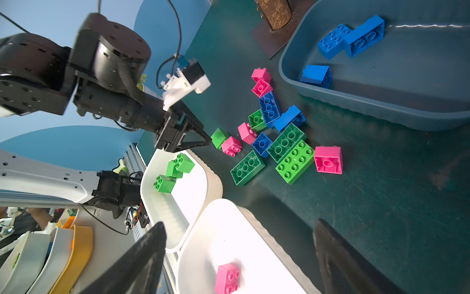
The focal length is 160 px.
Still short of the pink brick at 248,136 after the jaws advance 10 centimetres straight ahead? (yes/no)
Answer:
Yes.
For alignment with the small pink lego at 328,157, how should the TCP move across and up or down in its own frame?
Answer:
13.2 centimetres right, then 4.2 centimetres down.
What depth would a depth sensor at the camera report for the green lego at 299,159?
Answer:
25.8 centimetres.
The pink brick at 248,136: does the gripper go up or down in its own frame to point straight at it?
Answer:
Down.
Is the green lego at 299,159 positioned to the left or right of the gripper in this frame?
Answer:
Right.
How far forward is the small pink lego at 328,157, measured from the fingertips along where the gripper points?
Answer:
12.9 centimetres.
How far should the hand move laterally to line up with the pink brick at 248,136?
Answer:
2.9 centimetres right.
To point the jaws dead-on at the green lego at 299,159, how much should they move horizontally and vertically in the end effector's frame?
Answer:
10.2 centimetres right, then 6.1 centimetres down.
